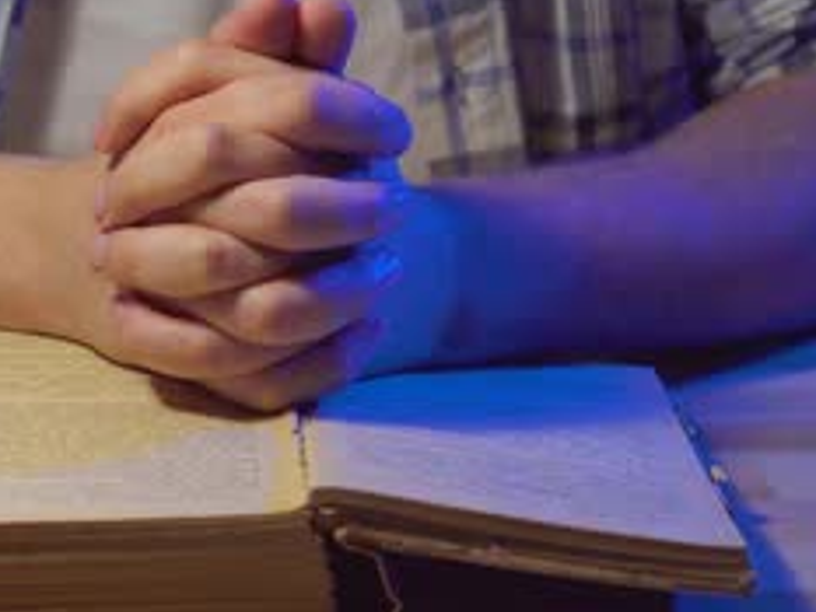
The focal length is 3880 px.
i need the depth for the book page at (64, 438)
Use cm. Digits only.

116.9

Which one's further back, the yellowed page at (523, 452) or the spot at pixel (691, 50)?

spot at pixel (691, 50)

